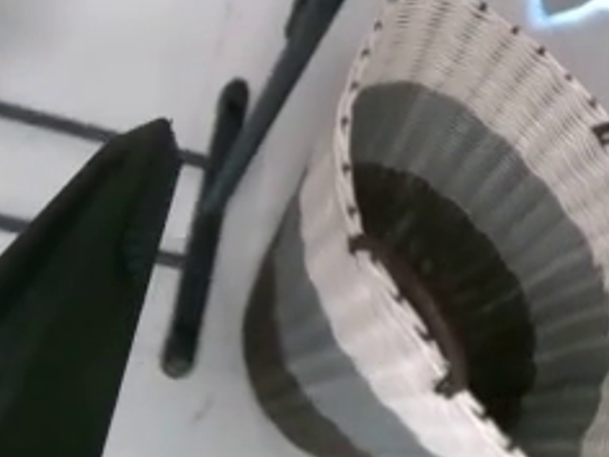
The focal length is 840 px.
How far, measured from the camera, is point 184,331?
1043 mm

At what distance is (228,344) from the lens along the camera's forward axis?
1.075 metres

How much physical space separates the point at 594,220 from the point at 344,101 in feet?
1.142

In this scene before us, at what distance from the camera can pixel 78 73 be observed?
3.721 feet

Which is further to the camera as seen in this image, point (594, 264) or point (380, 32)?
point (594, 264)

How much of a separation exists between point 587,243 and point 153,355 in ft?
1.739

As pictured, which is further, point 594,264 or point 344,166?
point 594,264

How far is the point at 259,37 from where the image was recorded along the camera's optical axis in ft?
4.015

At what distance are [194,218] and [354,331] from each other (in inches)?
16.41

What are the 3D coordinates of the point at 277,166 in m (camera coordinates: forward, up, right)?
(1.168, 0.087, -0.033)

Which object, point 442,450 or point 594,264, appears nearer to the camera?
point 442,450

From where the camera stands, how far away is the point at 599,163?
82.7 cm

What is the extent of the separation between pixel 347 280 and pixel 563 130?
306 millimetres

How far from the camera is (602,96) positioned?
4.597ft

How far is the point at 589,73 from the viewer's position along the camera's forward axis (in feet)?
4.620

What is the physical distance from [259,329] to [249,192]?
22.0 cm

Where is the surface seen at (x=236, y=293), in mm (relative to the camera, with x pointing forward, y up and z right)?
(1099, -80, -82)

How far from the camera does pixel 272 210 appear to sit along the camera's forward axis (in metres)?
1.144

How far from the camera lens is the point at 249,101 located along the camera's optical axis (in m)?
1.180

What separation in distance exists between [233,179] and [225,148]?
0.167 meters

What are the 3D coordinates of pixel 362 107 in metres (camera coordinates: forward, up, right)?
(0.898, 0.132, 0.065)
